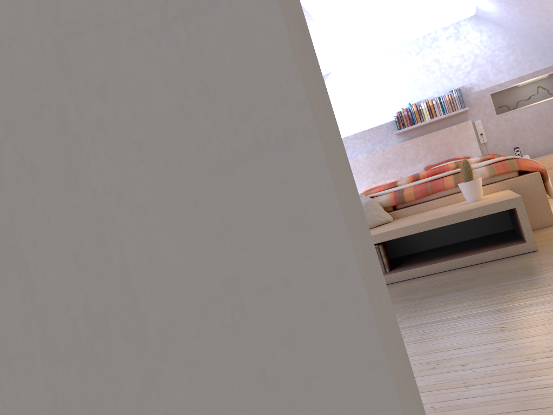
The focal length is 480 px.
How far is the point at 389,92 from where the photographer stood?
626 centimetres

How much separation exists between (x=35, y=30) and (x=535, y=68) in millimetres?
5970

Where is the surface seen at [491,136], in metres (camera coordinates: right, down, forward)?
(2.65, -0.87, 5.90)

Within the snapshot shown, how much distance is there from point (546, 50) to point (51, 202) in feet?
20.0

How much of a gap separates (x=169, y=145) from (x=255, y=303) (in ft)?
1.23

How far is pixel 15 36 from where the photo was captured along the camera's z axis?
1.12 m

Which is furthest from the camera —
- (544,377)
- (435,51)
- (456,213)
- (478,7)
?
(435,51)

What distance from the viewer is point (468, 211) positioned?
8.68 ft

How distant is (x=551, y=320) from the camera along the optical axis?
61.7 inches

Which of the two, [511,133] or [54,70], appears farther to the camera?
[511,133]

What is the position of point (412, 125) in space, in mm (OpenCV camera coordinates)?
(1701, -1032, 5999)

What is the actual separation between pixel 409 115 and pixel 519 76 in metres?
1.35

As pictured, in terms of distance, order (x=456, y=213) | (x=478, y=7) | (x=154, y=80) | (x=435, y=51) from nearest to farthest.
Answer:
(x=154, y=80)
(x=456, y=213)
(x=478, y=7)
(x=435, y=51)

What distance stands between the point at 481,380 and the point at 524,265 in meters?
1.24

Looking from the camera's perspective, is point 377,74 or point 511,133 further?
point 377,74

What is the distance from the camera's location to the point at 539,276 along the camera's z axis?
208cm

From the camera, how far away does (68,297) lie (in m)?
1.13

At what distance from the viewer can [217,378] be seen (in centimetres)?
102

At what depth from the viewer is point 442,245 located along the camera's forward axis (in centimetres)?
323

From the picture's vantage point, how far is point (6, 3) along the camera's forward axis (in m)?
1.12

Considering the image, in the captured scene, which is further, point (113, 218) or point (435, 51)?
point (435, 51)

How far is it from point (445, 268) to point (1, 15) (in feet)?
7.85

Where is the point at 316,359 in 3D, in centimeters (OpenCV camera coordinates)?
(8, 30, 94)
